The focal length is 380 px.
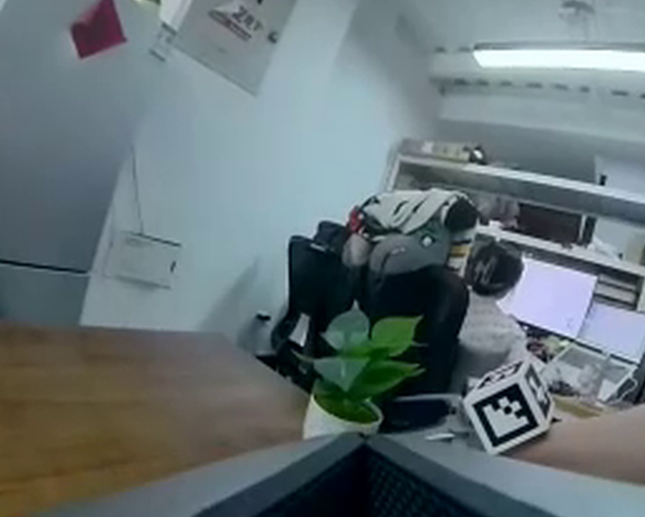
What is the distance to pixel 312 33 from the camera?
5.919 ft

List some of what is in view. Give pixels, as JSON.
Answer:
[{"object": "plant", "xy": [360, 367]}]

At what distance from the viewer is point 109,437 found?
0.390m

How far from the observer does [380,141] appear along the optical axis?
2.625 metres

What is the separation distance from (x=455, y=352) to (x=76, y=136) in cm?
122.6

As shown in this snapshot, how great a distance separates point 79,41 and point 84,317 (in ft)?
3.344

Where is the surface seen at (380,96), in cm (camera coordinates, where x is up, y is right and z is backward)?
(114.0, 39.4, -250.6)

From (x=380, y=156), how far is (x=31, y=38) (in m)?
2.248

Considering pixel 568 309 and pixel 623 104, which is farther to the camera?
pixel 623 104

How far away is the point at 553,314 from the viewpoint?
1.774m

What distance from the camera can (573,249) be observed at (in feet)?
6.303

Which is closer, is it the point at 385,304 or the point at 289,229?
the point at 385,304

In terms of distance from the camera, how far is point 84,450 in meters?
0.350

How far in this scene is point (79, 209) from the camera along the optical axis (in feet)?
3.365

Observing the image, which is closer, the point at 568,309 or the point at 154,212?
the point at 154,212

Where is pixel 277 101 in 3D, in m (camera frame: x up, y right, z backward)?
(0.777, -0.232, -1.797)

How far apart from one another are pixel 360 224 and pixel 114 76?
0.837 meters

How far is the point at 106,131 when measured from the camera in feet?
3.325
